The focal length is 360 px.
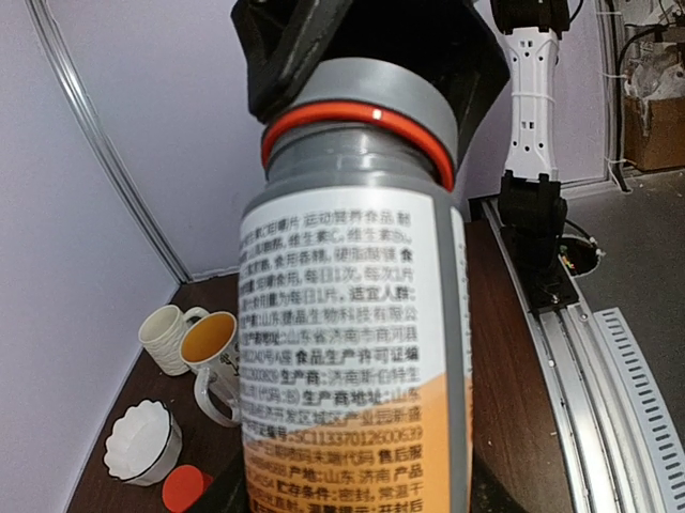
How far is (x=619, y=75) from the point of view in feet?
1.53

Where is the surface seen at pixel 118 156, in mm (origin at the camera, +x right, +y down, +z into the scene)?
(-537, -255, 680)

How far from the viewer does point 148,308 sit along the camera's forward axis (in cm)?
73.2

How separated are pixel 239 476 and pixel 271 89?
8.4cm

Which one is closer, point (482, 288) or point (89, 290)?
point (482, 288)

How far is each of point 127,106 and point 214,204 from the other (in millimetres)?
298

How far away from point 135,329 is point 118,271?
131 millimetres

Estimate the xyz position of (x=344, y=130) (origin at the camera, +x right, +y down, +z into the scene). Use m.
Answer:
(-0.002, -0.027, 0.069)

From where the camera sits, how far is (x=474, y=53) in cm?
12.0

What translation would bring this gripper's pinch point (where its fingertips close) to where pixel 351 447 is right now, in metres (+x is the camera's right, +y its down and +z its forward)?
(-0.001, -0.026, -0.043)

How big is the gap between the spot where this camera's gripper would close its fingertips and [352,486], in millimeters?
48

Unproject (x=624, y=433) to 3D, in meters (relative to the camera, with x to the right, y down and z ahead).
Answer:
(0.274, 0.167, 0.265)

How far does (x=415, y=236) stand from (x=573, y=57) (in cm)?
67.4

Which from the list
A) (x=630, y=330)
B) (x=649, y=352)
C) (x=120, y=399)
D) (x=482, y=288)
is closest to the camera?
(x=649, y=352)

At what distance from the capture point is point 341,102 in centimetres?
6.9

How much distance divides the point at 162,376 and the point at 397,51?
2.070 feet

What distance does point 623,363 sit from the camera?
1.054ft

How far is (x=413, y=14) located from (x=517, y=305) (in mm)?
420

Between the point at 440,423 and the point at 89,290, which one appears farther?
the point at 89,290

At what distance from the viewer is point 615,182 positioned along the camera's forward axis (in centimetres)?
56.6

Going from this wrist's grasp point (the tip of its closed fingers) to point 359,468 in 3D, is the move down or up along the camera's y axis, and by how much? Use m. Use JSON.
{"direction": "up", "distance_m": 0.022}

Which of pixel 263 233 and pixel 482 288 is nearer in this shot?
pixel 263 233

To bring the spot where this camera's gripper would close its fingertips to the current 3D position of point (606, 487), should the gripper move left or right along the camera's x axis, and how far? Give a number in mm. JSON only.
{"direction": "right", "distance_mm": 237}

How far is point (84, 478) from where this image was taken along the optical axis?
1.365 feet

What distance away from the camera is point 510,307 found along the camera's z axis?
17.87 inches

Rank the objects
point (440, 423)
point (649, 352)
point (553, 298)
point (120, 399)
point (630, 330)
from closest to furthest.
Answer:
point (440, 423) < point (649, 352) < point (630, 330) < point (553, 298) < point (120, 399)

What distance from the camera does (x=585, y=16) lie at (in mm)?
428
